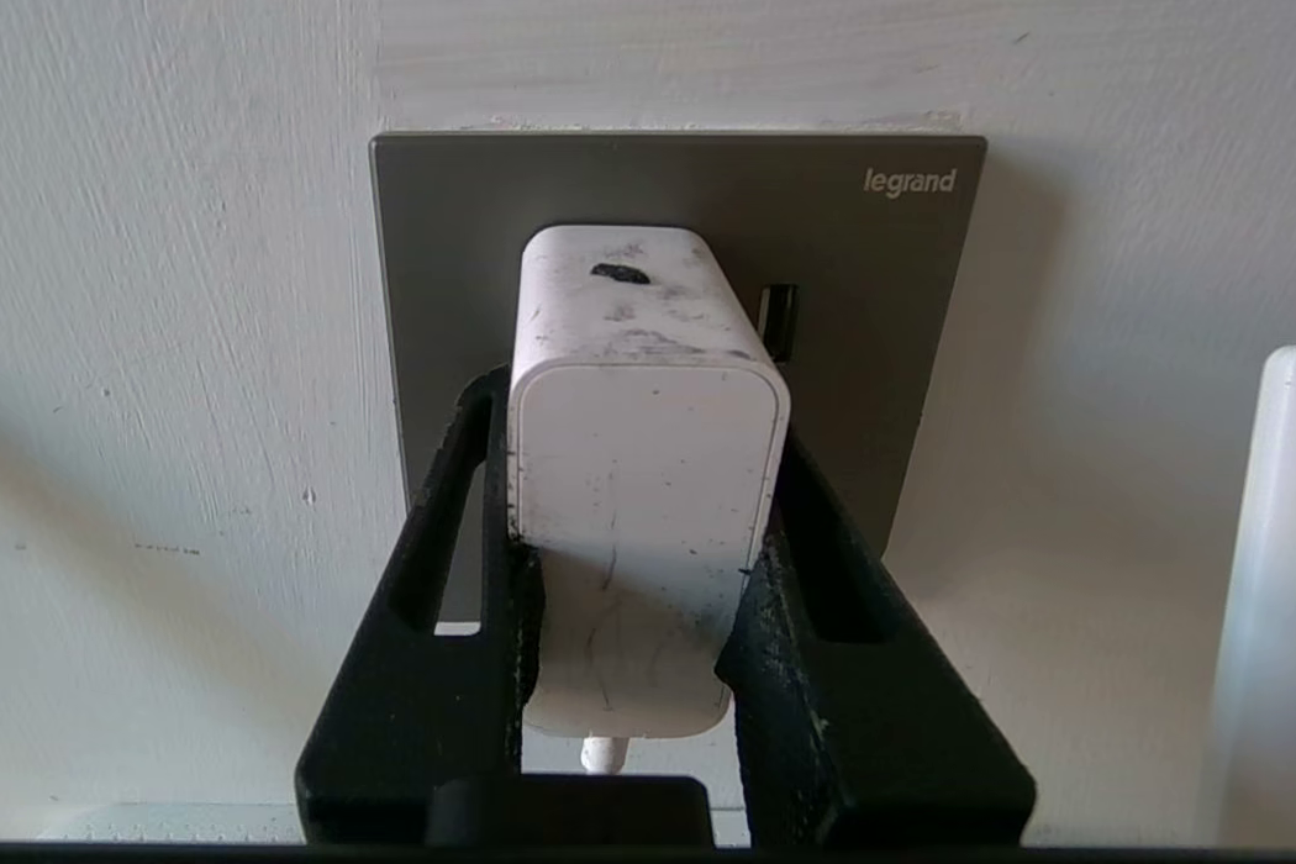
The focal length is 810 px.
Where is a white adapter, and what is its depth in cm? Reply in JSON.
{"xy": [649, 396], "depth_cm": 8.4}
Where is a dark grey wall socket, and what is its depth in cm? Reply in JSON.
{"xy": [831, 214], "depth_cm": 11.5}
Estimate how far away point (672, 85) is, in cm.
11.6
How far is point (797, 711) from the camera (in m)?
0.07
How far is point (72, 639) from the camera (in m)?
0.17
